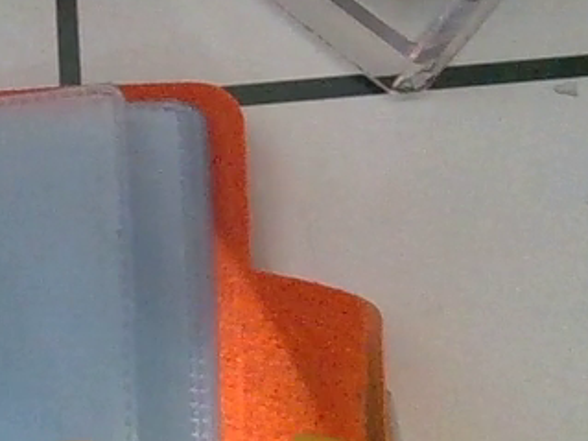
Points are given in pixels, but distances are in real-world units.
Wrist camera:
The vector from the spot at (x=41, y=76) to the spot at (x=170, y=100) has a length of 2.5 cm.
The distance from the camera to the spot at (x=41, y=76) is 12.5 cm.
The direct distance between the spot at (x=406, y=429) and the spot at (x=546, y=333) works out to 2.8 cm.
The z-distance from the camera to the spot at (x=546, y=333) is 12.7 cm.
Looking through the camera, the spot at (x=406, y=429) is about 12.2 cm away.
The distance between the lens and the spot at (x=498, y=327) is 12.6 cm.
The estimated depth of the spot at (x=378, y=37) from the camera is 12.8 cm.
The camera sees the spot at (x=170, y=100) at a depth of 12.2 cm.
